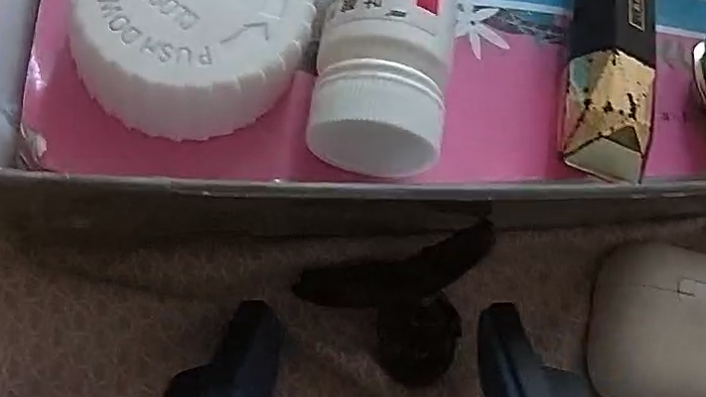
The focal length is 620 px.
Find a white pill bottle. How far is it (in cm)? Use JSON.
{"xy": [384, 61], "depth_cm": 11.1}
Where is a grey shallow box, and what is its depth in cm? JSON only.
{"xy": [232, 194], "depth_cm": 8.8}
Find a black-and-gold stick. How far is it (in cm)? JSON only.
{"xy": [609, 43], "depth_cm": 13.4}
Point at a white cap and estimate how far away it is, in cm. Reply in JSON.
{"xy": [192, 15], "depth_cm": 10.8}
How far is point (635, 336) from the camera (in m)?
0.135
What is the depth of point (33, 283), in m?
0.102
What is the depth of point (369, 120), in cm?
10.6
